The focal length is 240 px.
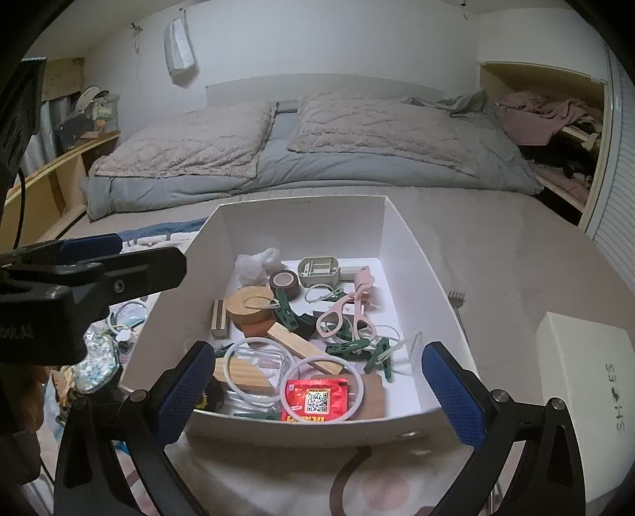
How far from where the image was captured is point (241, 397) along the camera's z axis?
0.223 meters

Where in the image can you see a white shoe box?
(587,381)

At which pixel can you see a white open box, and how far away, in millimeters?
[417,254], 249 millimeters

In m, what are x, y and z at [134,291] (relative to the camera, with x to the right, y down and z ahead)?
(-0.069, 0.007, 0.072)

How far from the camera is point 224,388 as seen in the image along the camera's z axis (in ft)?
0.739

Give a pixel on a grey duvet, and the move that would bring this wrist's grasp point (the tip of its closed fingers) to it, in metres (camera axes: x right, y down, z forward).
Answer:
(311, 168), offset (-0.027, -0.367, 0.594)

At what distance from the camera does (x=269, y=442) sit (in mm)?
167

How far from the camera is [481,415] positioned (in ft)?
0.182

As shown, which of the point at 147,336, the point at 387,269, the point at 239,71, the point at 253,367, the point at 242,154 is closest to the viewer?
the point at 147,336

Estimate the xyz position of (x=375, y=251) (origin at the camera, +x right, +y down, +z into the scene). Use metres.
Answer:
(0.095, -0.038, 0.412)

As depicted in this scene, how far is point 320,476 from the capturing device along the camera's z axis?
0.550 feet

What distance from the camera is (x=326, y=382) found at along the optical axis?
22.5 centimetres

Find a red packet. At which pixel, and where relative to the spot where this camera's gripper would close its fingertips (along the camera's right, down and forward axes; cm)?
(315, 401), offset (-0.5, 8.6, 8.3)

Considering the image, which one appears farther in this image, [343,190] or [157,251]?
[343,190]

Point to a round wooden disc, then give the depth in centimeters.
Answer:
(249,303), 30.8 centimeters

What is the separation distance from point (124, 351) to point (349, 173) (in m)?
0.730

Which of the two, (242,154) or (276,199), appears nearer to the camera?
(276,199)

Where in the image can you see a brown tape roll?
[284, 282]

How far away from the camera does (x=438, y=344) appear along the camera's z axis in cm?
9.8

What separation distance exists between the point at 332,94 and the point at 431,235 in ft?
2.370

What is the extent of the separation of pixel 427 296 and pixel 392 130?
2.347ft

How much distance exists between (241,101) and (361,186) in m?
0.729

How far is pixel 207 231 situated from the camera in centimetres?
31.2
